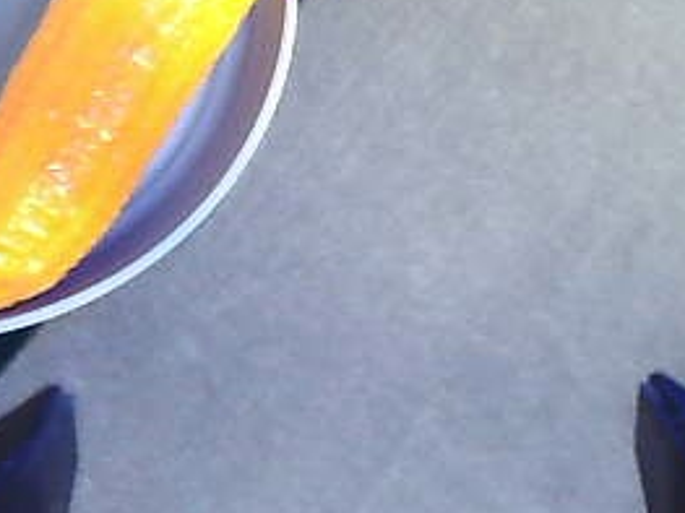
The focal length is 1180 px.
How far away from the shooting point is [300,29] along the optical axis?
367mm

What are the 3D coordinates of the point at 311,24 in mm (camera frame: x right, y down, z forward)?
(-10, -73, 368)

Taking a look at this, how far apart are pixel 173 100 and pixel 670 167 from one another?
0.561ft

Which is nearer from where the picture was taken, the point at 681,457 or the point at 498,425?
the point at 681,457

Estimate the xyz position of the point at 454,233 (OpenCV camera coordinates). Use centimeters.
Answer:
(3.5, -0.7, 37.0)

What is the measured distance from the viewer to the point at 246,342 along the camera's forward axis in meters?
0.35

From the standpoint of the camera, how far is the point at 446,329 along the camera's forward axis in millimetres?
367

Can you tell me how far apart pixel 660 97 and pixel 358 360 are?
5.37 inches

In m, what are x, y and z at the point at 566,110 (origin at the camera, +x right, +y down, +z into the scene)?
(0.074, -0.048, 0.384)

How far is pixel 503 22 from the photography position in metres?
0.38

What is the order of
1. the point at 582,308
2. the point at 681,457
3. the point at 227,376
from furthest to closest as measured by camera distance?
the point at 582,308 → the point at 227,376 → the point at 681,457

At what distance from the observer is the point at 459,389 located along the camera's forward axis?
36.6 cm

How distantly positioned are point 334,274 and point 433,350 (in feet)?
0.12

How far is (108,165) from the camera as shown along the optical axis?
31.2 centimetres

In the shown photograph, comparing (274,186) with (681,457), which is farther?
(274,186)

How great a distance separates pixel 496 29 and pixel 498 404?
0.12 m

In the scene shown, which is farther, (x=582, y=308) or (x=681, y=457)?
(x=582, y=308)

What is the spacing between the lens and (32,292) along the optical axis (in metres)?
0.32

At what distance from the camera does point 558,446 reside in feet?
1.22

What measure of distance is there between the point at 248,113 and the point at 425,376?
97mm

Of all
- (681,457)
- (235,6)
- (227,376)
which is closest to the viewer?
(681,457)

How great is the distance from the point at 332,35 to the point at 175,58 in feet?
0.23

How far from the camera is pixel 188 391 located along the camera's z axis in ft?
1.14
